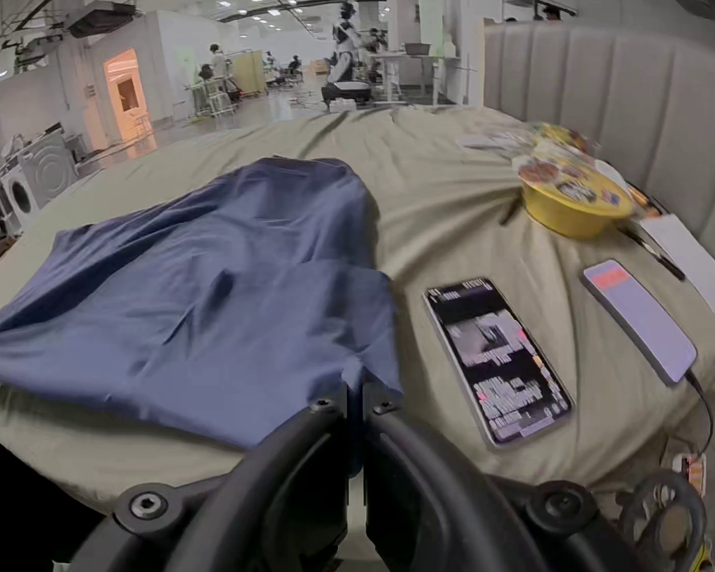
straight-line distance the spot at (230,31) to the spot at (168,299) (cm)	768
estimated depth of the spot at (168,299) (cm)	26
farther item, the spot at (240,204) vs the spot at (491,321)	spot at (240,204)
distance from camera to the spot at (178,397) (cm)	18
